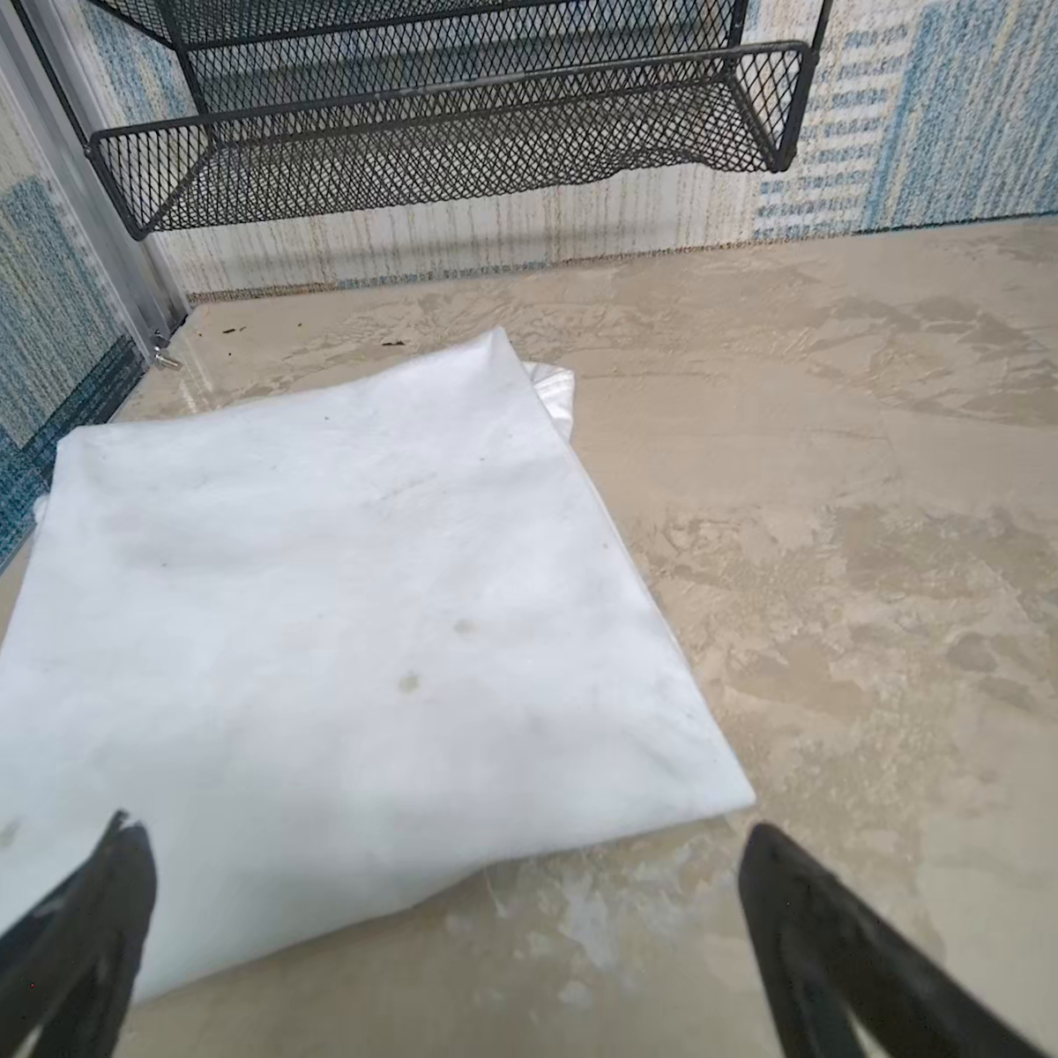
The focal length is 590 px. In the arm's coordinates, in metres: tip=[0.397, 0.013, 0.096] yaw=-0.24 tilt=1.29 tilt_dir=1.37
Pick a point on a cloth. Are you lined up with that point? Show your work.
Cloth: at (340, 655)
Going straight down, the gripper lands at: (487, 979)
Error right in the picture ≈ -0.044 m
Error up in the picture ≈ 0.083 m
Picture right, in the arm's axes = (cos(yaw), sin(yaw)) = (cos(-0.24), sin(-0.24)) = (0.971, -0.238)
Picture up, in the arm's axes = (-sin(yaw), cos(yaw)) = (0.238, 0.971)
Move = error right × picture right + error up × picture up = -0.044 × (0.971, -0.238) + 0.083 × (0.238, 0.971) = (-0.023, 0.091) m
Goal = tip + move = (0.397, 0.013) + (-0.023, 0.091) = (0.374, 0.104) m
Length of the move = √((-0.023)² + 0.091²) = 0.094 m
Lined up (within 0.02 m)? 0.094 ≥ 0.02, so no
